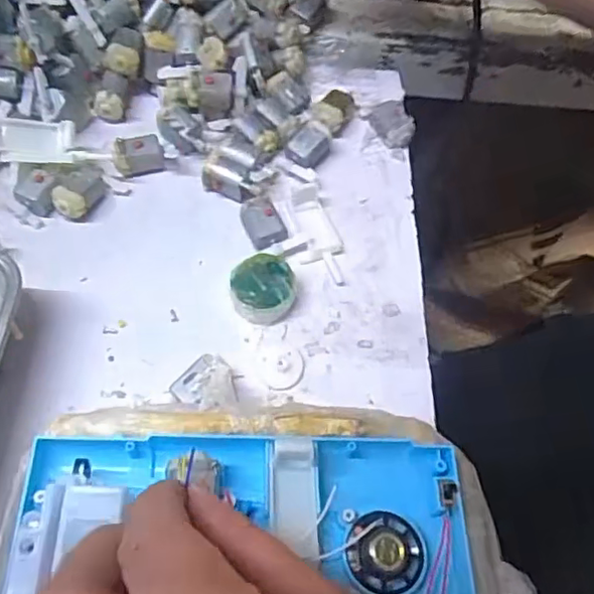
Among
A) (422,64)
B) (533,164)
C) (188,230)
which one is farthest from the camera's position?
(533,164)

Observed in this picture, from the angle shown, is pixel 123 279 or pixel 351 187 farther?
pixel 351 187

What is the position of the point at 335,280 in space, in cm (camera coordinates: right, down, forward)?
(2.0, -0.9, 32.2)

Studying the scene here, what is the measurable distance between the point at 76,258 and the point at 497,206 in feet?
1.564

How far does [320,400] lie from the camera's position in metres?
0.290

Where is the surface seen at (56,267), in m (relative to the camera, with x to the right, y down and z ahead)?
(-0.126, -0.016, 0.310)

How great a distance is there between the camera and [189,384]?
0.271 meters

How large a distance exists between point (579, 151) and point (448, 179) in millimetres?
122

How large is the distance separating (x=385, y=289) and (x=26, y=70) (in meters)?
0.239

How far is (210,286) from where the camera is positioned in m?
0.312

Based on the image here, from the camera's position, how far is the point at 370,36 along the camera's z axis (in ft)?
1.318

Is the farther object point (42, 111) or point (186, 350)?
point (42, 111)

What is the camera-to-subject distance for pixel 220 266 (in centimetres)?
31.8

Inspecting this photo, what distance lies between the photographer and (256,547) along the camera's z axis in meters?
0.176

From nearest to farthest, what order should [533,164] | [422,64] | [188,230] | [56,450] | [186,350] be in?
[56,450], [186,350], [188,230], [422,64], [533,164]

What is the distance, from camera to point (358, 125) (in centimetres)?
38.0

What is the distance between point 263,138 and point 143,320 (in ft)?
0.413

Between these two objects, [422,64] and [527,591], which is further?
[422,64]

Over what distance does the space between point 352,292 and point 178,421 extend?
123 millimetres

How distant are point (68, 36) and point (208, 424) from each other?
259 millimetres

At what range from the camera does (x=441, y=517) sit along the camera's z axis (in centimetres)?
23.3

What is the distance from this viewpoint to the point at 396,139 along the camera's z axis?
1.203ft

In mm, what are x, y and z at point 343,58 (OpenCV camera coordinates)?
(31, -158, 401)
